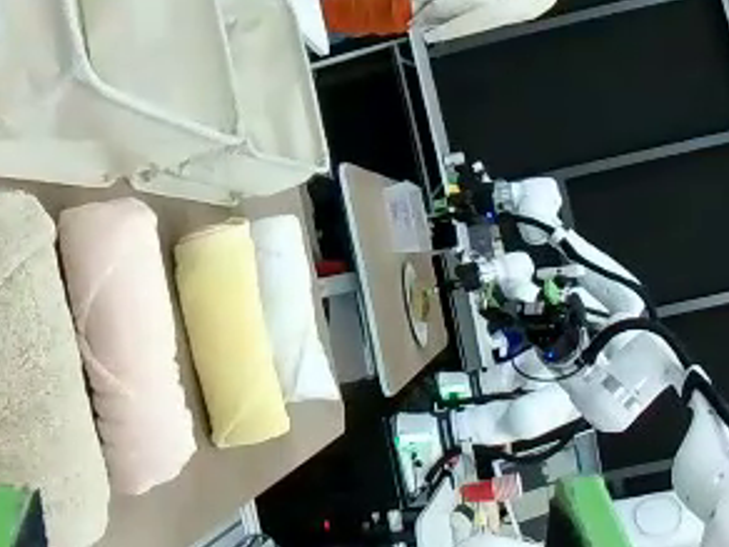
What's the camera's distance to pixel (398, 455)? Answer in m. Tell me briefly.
Pixel (398, 455) lies at roughly 2.08 m from the camera.
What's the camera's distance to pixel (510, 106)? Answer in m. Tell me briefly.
Pixel (510, 106) lies at roughly 4.25 m from the camera.
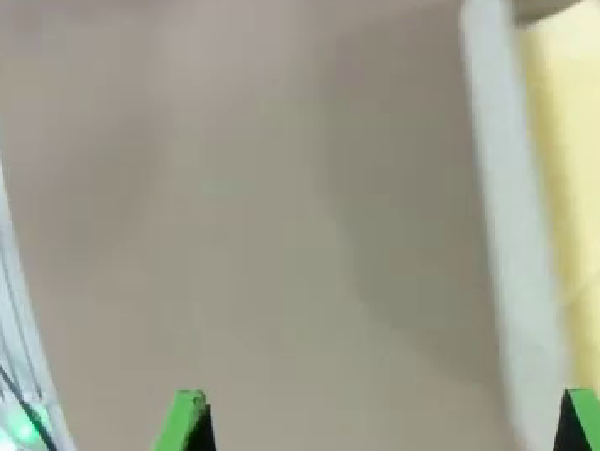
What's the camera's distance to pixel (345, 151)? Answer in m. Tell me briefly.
Pixel (345, 151) lies at roughly 0.35 m from the camera.
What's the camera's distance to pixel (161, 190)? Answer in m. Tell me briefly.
Pixel (161, 190) lies at roughly 0.38 m from the camera.
